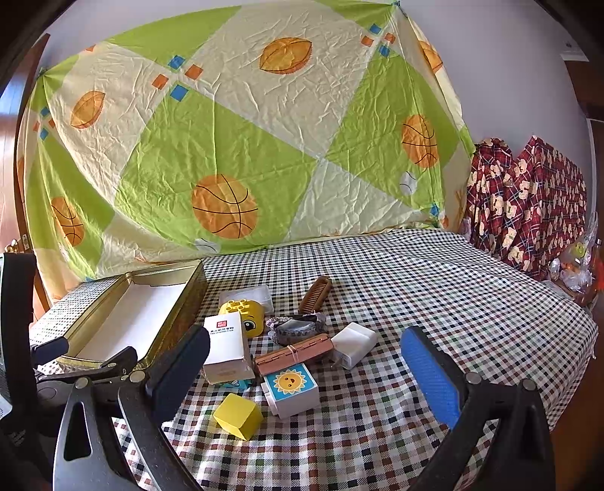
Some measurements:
[request] Tell me the distance between the spot at pixel column 134, row 213 and the spot at pixel column 226, row 239.
Options: 0.265 metres | 0.413 metres
[reply] 0.265 metres
[request] Of the spot at pixel column 484, row 153 and the spot at pixel column 134, row 213, which has the smaller depth?
Options: the spot at pixel column 484, row 153 | the spot at pixel column 134, row 213
[reply] the spot at pixel column 134, row 213
[request] How far is the spot at pixel column 226, row 239 from me, looking through this camera?
Options: 0.539 metres | 0.808 metres | 0.240 metres | 0.360 metres
[reply] 0.539 metres
[request] How far is the spot at pixel column 491, row 155 from me, looking through this camera?
Options: 0.586 metres | 0.872 metres | 0.393 metres | 0.264 metres
[reply] 0.586 metres
[request] Could you work out the distance between the spot at pixel column 491, row 155 and the spot at pixel column 159, row 270?
Options: 0.512 metres | 1.101 metres | 0.111 metres | 0.239 metres
[reply] 1.101 metres
[request] Where along the depth axis is the spot at pixel column 494, row 262, counting from the camera?
Options: 0.709 metres | 0.385 metres
[reply] 0.385 metres
[request] What's the camera's distance to the spot at pixel column 159, row 270?
Options: 0.904 metres | 0.205 metres | 1.898 metres | 0.430 metres
[reply] 0.430 metres
